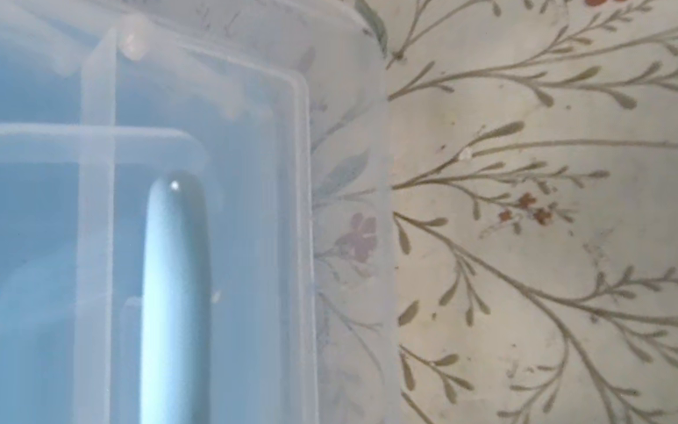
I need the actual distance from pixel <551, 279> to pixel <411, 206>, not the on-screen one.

Straight line: 4.4 centimetres.

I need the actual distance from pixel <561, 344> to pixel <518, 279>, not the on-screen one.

Straight line: 1.9 centimetres.

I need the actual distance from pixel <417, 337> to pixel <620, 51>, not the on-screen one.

Straight line: 8.6 centimetres.

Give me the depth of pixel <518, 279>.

It's roughly 18.0 centimetres from the lens.

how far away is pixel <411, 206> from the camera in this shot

About 19.9 centimetres.

